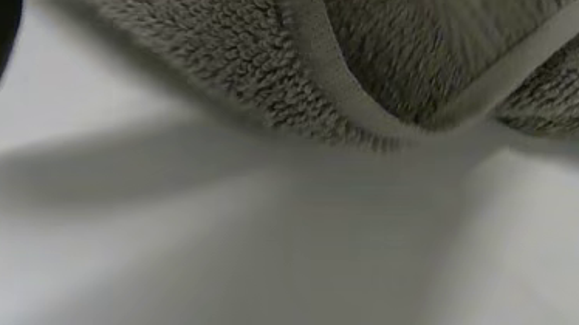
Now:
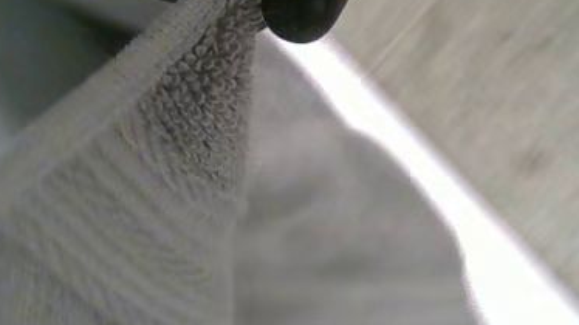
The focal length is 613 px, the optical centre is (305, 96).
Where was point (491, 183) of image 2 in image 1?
out of view
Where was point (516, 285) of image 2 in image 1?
out of view
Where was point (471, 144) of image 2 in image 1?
out of view
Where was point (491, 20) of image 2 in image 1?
out of view
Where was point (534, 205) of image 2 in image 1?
out of view
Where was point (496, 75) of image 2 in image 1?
out of view
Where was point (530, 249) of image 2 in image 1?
out of view
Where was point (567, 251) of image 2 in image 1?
out of view
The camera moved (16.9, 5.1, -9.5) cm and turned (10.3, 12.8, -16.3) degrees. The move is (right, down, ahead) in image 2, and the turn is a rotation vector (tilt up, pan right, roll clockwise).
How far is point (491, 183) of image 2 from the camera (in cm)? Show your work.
Same point in image 1: out of view, so can't triangulate
Depth ≈ 65.5 cm
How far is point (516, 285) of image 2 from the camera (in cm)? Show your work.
Same point in image 1: out of view, so can't triangulate
Depth ≈ 58.9 cm
